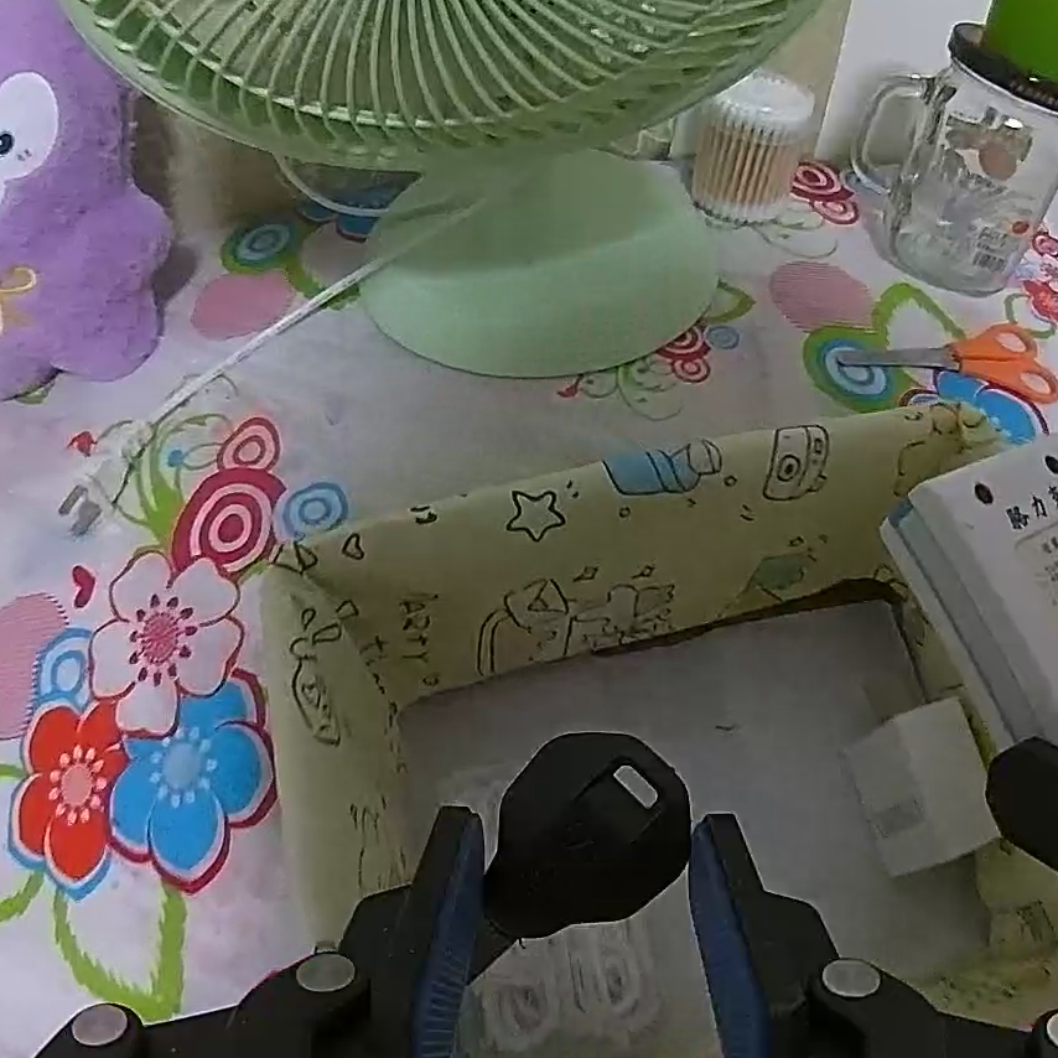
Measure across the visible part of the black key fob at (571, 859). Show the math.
Physical size ~ 3.0 cm
Endpoints: (534, 757), (595, 923)
Size in pixels = sqrt((595 - 534)**2 + (923 - 757)**2) = 177 px
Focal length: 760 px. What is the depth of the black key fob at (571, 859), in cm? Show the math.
Depth = focal length * physical size / size in pixels = 760 * 3.0 / 177 = 12.9 cm
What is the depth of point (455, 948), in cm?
9.7
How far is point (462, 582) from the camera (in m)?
0.180
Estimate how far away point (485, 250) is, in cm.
31.0
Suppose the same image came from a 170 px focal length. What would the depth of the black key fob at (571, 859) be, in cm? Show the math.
Depth = focal length * physical size / size in pixels = 170 * 3.0 / 177 = 2.9 cm
